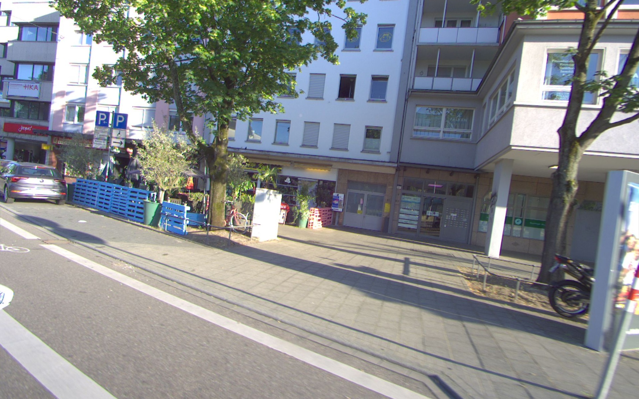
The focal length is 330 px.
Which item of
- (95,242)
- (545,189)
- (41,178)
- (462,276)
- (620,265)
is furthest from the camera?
(545,189)

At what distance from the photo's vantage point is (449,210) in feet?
60.8

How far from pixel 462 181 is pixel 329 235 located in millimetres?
8598

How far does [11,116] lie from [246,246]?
138ft

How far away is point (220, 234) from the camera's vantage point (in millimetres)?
10057

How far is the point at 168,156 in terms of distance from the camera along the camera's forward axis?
9.91m

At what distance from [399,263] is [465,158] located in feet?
36.5

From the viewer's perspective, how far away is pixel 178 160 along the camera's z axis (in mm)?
10169

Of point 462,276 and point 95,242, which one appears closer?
point 95,242

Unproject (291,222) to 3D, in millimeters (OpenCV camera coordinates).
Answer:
(-1688, 769, 18479)

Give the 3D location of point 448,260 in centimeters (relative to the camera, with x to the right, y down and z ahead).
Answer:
(449, 175, 1154)

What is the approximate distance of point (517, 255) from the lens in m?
15.7

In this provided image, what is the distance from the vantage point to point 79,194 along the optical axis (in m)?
13.8

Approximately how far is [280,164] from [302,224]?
5.59 m

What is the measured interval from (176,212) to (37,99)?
3652 cm

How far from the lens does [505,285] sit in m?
8.14

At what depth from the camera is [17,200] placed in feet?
42.2

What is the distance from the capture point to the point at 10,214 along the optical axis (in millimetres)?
9646

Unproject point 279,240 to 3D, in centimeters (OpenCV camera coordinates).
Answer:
(-144, 107, 1134)

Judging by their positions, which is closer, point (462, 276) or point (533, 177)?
point (462, 276)

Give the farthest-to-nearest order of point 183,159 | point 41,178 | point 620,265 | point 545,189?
point 545,189
point 41,178
point 183,159
point 620,265

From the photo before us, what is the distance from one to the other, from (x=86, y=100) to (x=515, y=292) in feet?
99.6

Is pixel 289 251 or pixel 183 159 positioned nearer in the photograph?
pixel 289 251
